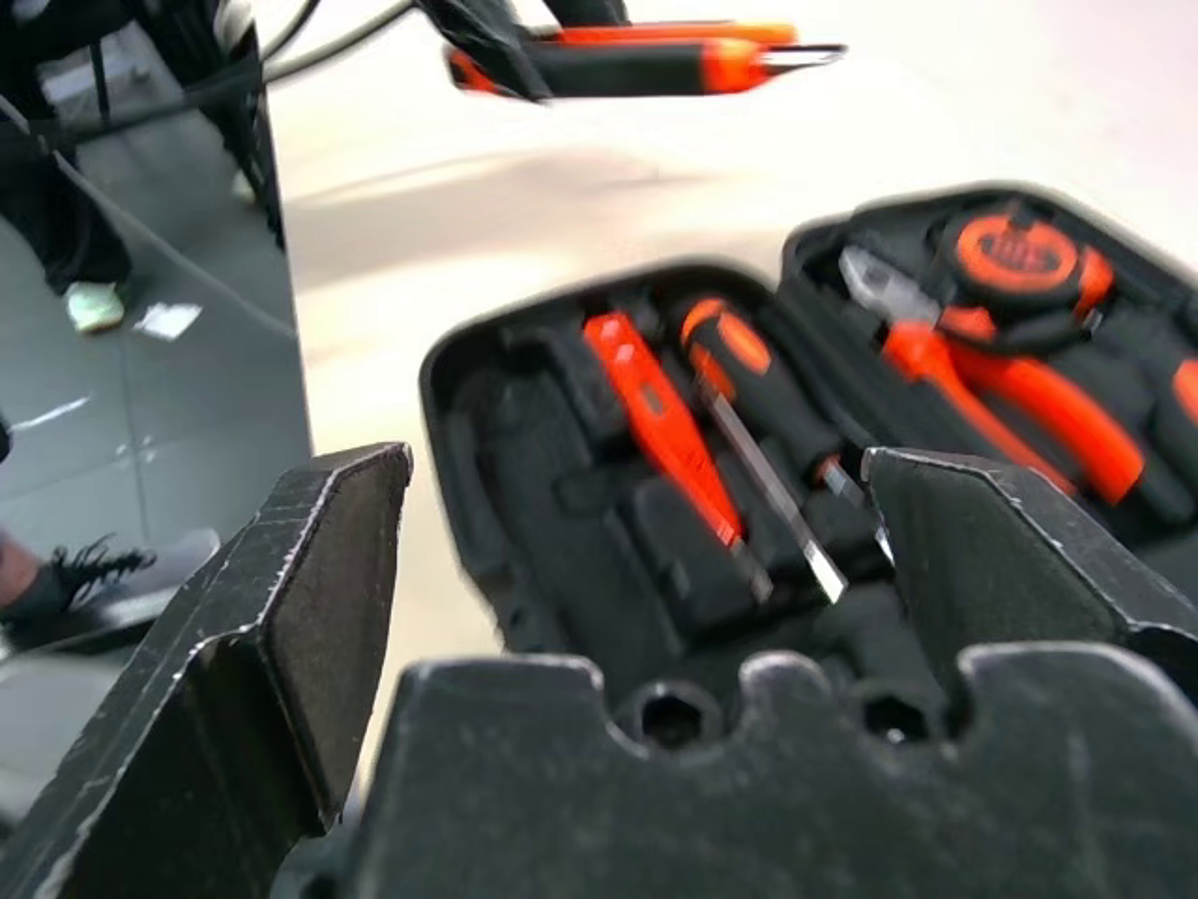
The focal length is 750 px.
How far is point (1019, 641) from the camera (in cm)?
6.9
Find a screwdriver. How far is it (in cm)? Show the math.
Position in the image: (667, 435)
Opposite edges: (659, 468), (704, 445)
Size in pixels = sqrt((704 - 659)^2 + (468 - 445)^2) = 51 px
Real size ≈ 1.7 cm
Depth = focal length * real size / size in pixels = 750 * 1.7 / 51 = 25.0 cm
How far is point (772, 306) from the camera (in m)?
0.278
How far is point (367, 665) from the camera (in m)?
0.079
